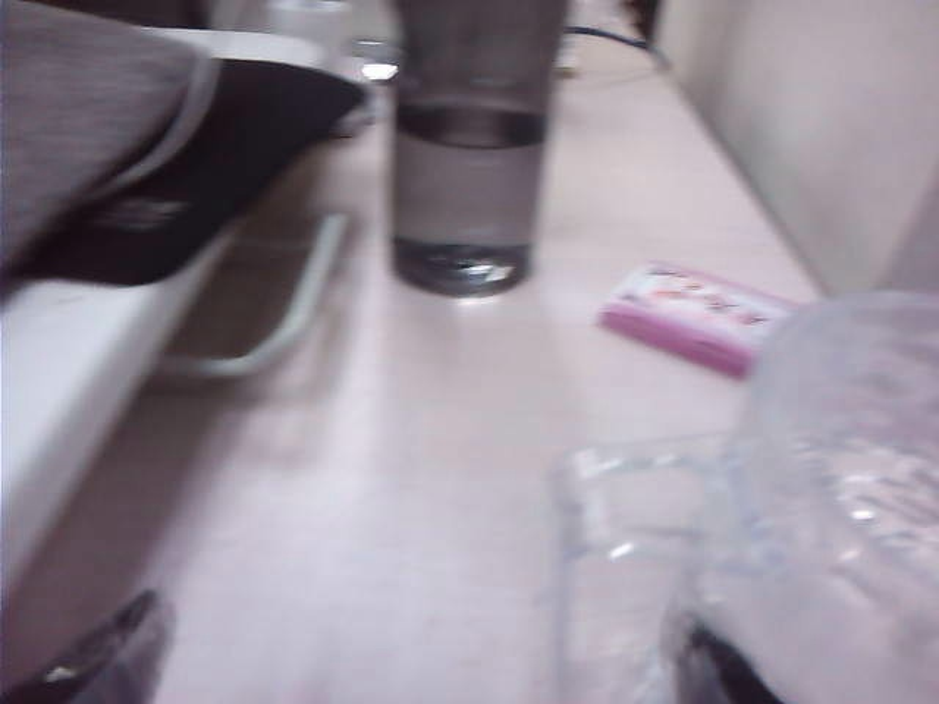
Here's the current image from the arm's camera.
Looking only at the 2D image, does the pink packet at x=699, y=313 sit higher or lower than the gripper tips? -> higher
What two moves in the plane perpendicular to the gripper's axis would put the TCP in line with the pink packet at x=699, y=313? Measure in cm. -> 9.7 right, 4.0 down
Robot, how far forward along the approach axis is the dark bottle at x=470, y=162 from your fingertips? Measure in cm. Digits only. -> 20.2
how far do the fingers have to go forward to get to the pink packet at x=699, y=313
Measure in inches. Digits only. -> 7.3
